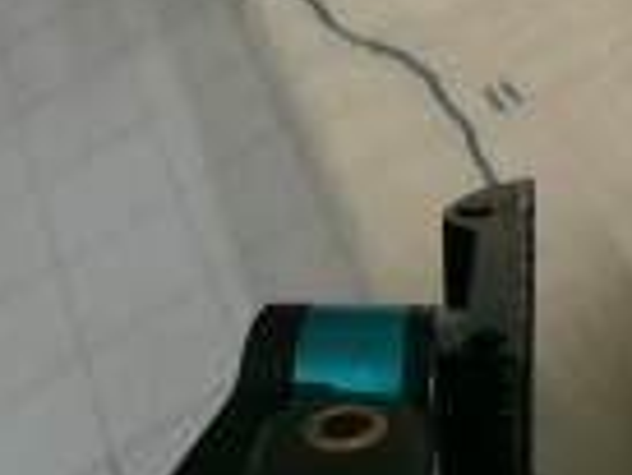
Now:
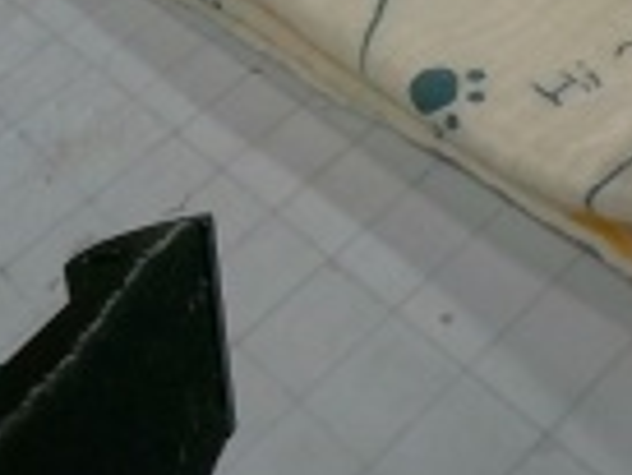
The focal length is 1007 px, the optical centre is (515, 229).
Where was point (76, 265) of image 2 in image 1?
on the gripper
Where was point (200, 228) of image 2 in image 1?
on the gripper
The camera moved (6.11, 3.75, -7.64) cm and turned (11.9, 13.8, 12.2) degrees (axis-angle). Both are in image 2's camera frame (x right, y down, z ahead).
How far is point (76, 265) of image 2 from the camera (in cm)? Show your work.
Same point in image 1: it moves with the camera, so can't triangulate
Depth ≈ 8.9 cm
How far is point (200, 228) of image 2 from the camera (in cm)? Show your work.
Same point in image 1: it moves with the camera, so can't triangulate
Depth ≈ 10.1 cm
